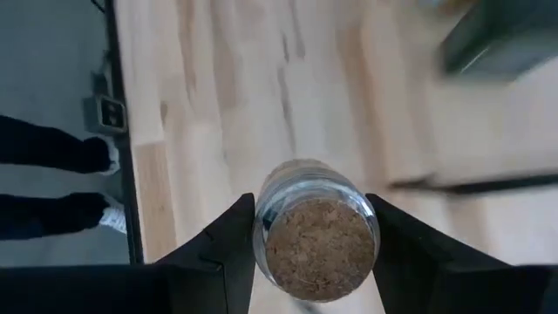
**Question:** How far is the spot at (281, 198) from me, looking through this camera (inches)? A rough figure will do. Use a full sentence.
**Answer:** From where the picture was taken, the spot at (281, 198) is about 3 inches away.

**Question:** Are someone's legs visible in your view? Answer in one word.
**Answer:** Yes

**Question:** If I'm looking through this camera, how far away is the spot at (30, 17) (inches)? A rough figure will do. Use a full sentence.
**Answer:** The camera sees the spot at (30, 17) at a depth of 52 inches.

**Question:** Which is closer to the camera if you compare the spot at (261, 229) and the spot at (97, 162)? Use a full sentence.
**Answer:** Of the spot at (261, 229) and the spot at (97, 162), the shallower in depth is the spot at (261, 229).

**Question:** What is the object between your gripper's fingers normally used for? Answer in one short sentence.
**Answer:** It is normally used for storing small items or substances.

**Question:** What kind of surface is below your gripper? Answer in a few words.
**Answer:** A light wooden tabletop

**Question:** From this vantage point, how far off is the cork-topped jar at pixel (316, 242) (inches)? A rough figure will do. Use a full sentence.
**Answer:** In this image, the depth of the cork-topped jar at pixel (316, 242) is roughly 3 inches.

